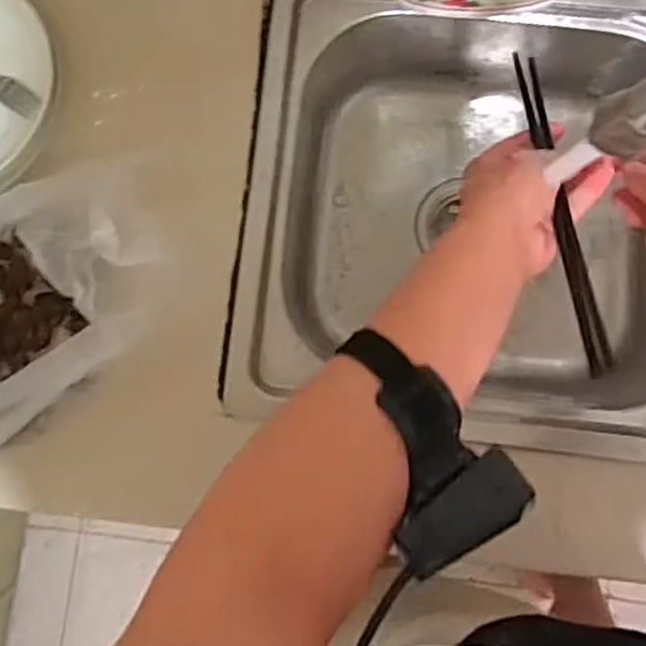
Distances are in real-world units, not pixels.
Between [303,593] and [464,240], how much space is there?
0.21m

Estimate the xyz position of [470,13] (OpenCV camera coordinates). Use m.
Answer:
(0.128, -0.265, 0.616)

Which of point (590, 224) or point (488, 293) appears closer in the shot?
point (488, 293)

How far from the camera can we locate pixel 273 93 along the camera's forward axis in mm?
645

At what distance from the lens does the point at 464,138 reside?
812 millimetres

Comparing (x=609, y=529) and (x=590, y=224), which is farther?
(x=590, y=224)

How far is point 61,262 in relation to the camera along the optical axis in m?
0.58

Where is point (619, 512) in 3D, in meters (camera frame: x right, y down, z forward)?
(0.233, 0.141, 0.644)

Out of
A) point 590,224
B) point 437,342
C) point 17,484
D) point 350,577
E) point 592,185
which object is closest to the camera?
point 350,577

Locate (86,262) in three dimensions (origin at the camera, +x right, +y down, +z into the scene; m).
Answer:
(-0.181, -0.049, 0.592)

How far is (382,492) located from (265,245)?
304 millimetres

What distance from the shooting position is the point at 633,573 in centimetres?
63.8

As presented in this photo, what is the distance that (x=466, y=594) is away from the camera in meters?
0.88

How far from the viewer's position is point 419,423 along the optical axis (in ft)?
1.30

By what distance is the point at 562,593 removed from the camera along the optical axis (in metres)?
1.15

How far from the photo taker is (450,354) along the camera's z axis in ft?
1.44

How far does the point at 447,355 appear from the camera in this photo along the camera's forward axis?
436mm

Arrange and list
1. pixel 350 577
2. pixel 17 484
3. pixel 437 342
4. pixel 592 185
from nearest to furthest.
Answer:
pixel 350 577 → pixel 437 342 → pixel 592 185 → pixel 17 484

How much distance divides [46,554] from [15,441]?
2.586 ft

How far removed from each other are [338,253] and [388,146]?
130 millimetres

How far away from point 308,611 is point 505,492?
114mm

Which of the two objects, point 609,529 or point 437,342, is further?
point 609,529

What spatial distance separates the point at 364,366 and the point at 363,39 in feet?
1.53
